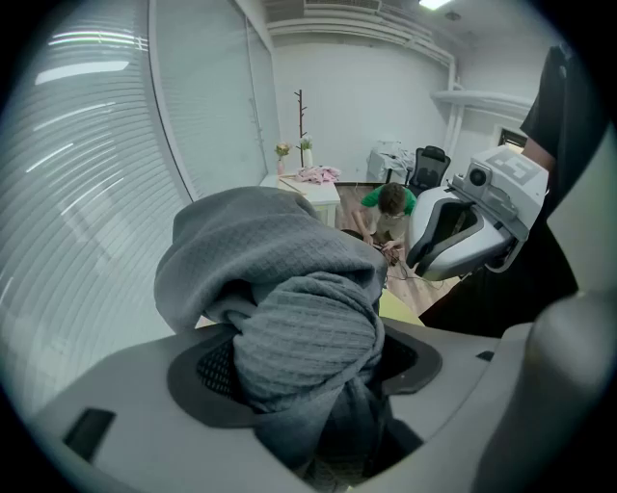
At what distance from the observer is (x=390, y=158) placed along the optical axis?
82.64 inches

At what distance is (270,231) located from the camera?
9.7 centimetres

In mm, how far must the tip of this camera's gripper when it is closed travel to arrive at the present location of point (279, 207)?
92

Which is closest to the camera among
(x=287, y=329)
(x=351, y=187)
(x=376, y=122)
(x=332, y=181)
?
(x=287, y=329)

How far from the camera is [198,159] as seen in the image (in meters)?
0.46

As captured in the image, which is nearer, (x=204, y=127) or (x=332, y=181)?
(x=204, y=127)

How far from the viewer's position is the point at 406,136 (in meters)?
2.05

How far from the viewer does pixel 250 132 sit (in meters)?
0.91

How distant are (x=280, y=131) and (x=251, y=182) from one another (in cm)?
158.1

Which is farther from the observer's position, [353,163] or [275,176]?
[353,163]

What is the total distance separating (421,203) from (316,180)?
1.07 metres

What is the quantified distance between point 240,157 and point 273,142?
39.56 inches

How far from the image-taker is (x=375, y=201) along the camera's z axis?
1249 millimetres

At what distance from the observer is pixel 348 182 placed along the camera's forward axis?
2684mm

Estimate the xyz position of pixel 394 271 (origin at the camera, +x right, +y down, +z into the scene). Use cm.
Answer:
(95.7, 25.1, 147.1)

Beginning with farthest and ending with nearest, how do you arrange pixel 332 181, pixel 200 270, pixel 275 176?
pixel 275 176 > pixel 332 181 > pixel 200 270

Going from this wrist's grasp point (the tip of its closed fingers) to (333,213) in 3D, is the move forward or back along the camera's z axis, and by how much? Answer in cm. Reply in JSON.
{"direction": "forward", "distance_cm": 86.0}

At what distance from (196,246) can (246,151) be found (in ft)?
3.65

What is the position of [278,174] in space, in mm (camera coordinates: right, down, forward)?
(-292, -713, 1302)

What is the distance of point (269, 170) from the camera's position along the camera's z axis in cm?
142.6

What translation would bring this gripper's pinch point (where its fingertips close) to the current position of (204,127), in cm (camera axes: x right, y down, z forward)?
(-46.8, -59.3, 34.3)

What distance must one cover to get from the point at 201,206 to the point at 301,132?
248.3 centimetres

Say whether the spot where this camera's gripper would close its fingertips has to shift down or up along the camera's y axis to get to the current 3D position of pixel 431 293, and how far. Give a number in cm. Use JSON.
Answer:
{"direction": "down", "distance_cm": 42.7}

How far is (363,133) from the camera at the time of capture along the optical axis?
2.05 metres

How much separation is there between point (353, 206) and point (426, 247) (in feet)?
8.14

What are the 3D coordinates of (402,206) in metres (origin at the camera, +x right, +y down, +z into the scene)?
(0.753, -0.337, 1.027)

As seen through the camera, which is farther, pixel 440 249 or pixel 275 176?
pixel 275 176
